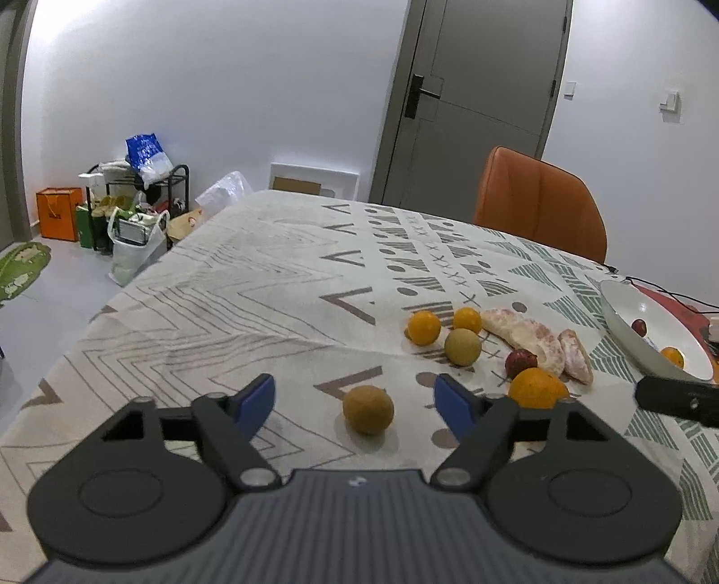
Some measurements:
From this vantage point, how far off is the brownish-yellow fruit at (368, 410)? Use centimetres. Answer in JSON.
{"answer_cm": 16}
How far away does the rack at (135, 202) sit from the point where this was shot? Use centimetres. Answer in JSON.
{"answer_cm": 146}
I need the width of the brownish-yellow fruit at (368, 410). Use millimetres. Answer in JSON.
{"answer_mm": 26}
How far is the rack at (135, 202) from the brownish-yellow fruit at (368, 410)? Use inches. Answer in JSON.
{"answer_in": 73}
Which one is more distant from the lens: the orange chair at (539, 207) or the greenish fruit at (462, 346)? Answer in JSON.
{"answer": "orange chair"}
